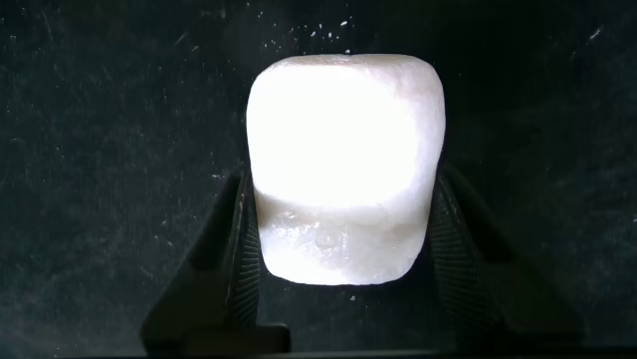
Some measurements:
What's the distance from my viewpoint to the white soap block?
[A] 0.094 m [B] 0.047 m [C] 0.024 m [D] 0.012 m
A

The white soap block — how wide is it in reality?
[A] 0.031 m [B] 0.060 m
B

